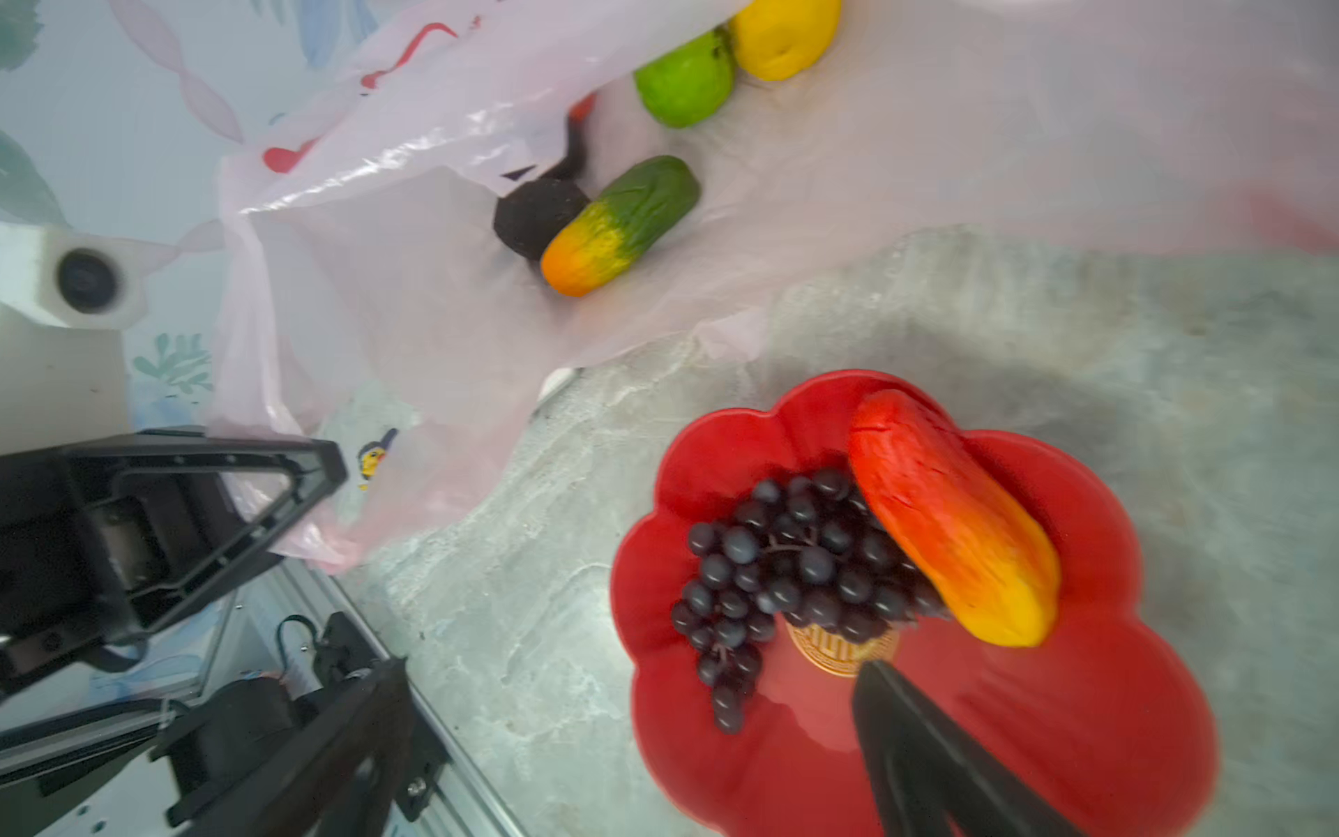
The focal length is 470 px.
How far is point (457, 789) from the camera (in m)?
0.404
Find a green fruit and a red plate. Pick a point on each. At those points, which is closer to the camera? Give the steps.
Green fruit: at (685, 82), depth ≈ 30.5 cm
Red plate: at (1090, 710), depth ≈ 19.7 cm
Depths: 19.7 < 30.5
Closer: red plate
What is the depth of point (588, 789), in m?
0.343
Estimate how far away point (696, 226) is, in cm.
34.1
